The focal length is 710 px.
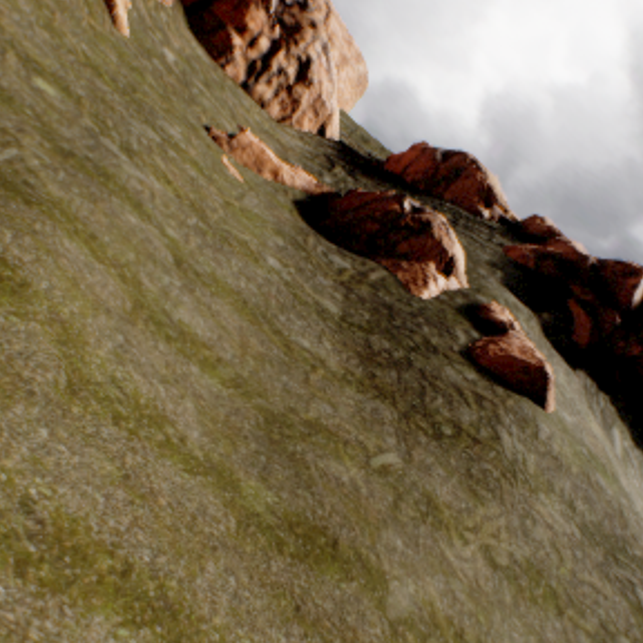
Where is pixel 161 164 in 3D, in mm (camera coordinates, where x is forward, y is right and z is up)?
(19422, -4007, 3813)

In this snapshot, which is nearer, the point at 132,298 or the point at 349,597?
the point at 349,597

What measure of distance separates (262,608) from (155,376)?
4.14m

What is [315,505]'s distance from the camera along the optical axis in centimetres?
1177

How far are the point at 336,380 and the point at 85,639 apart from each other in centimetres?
1027

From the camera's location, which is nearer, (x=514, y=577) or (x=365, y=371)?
(x=514, y=577)

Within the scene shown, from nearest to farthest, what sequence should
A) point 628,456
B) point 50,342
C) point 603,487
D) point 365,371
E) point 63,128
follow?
1. point 50,342
2. point 63,128
3. point 365,371
4. point 603,487
5. point 628,456

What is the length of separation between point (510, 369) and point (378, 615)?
11.7m

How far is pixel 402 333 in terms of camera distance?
809 inches

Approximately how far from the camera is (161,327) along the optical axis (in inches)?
505

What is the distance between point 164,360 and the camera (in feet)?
39.6

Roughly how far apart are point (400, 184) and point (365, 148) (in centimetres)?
1003

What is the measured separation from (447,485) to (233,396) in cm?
548

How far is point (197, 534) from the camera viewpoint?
922cm

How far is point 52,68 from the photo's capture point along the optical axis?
1860 cm

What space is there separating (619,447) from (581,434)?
17.8 feet

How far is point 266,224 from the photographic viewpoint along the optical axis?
877 inches

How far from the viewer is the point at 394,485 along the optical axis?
14.0 meters

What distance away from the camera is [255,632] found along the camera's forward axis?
862 centimetres

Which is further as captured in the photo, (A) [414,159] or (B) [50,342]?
(A) [414,159]

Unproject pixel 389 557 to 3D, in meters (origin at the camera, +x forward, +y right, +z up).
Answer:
(12.04, 1.22, -4.18)

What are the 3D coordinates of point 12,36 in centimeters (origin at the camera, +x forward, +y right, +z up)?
(1800, -697, 624)

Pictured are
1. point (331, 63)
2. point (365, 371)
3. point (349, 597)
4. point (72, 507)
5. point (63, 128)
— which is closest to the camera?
point (72, 507)
